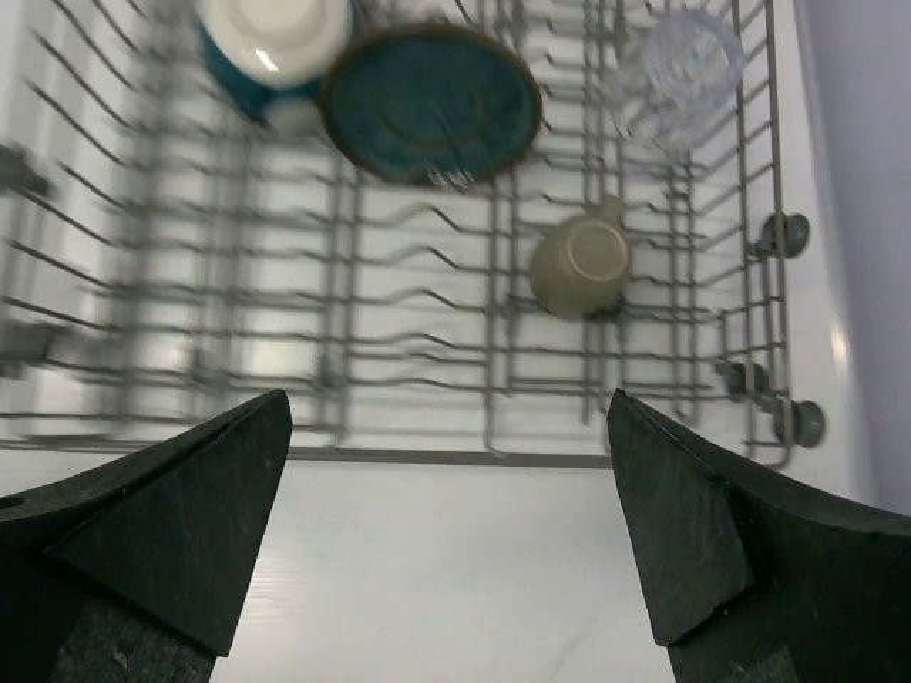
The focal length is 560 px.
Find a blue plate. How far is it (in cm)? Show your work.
Location: (424, 103)
Edge pixels: (320, 105), (541, 105)
Apparent span = 541 − 320 = 221 px
Physical span ≈ 13.5 cm
Distance from the camera = focal length × physical span ÷ apparent span = 560 × 13.5 ÷ 221 = 34.2 cm
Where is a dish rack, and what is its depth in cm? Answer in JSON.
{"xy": [201, 262], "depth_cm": 38.1}
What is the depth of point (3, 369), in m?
0.311
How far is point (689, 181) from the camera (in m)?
0.441
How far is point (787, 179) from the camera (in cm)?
46.1
